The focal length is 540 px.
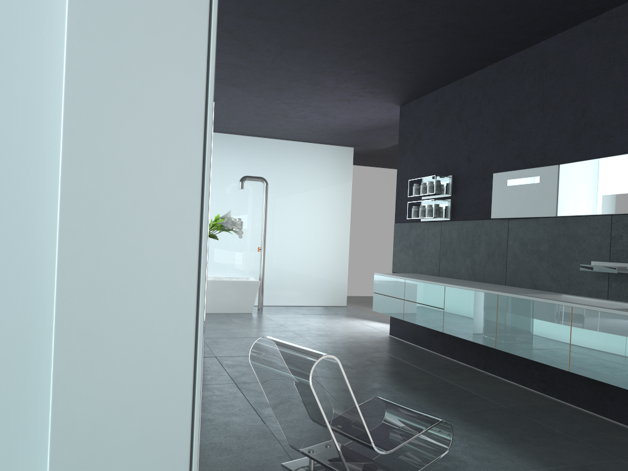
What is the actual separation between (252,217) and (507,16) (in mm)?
7700

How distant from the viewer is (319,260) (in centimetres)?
1266

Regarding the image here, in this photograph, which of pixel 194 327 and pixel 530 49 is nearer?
pixel 194 327

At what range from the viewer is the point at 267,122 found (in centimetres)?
1067

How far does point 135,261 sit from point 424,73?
647cm

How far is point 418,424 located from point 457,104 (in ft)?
16.7

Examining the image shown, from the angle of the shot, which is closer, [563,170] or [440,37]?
[563,170]

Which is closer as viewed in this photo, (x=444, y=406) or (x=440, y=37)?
(x=444, y=406)

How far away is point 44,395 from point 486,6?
5.17 meters

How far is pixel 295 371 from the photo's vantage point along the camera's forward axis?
3027 mm

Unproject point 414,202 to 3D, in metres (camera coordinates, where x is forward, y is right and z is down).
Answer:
(7.89, 1.46, -0.66)

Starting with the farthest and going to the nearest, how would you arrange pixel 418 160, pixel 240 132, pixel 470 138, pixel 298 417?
pixel 240 132, pixel 418 160, pixel 470 138, pixel 298 417

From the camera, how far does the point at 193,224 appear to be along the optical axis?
1.56 metres

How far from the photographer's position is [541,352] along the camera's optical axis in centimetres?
473

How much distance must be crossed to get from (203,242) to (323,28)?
16.0 ft

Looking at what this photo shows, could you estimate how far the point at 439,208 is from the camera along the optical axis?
7.42 m

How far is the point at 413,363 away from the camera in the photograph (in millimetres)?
6947

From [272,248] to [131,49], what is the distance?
1081 centimetres

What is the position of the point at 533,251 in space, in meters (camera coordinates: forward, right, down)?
(5.89, 2.38, 0.04)

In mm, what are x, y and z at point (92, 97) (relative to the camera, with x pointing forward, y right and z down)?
(1464, -597, -404)

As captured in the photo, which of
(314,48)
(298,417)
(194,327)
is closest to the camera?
(194,327)

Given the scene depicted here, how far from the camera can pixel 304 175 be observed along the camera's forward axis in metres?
12.5

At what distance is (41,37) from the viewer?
3.47ft
